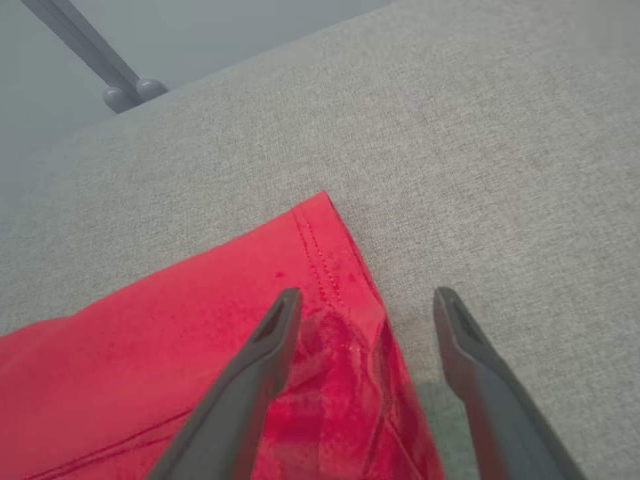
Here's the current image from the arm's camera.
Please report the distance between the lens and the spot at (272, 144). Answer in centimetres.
About 19.7 centimetres
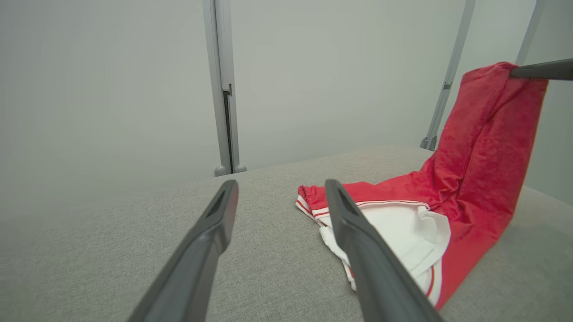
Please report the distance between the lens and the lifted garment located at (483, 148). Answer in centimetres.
About 30.3 centimetres
